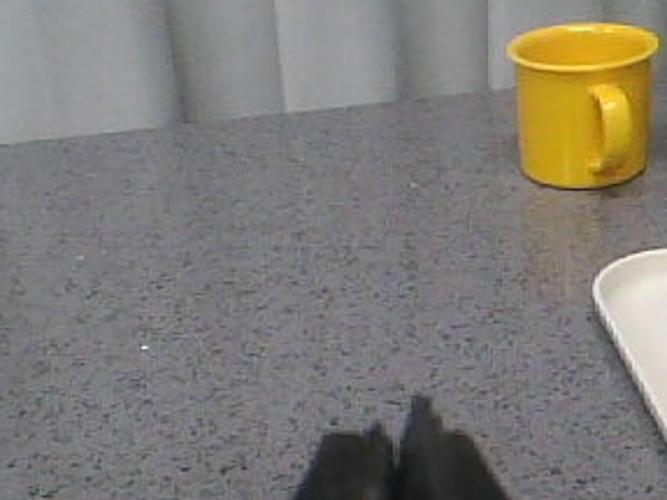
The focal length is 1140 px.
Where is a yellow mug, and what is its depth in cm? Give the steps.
Position in the image: (582, 73)
Opposite edges: (517, 105), (649, 105)
Apparent size = 649 - 517 = 132 px
Physical size ~ 6.6 cm
Distance from the camera = focal length * physical size / apparent size = 1140 * 6.6 / 132 = 57.0 cm
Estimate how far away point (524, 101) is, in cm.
58.5
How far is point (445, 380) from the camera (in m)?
0.43
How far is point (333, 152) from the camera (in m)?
0.67
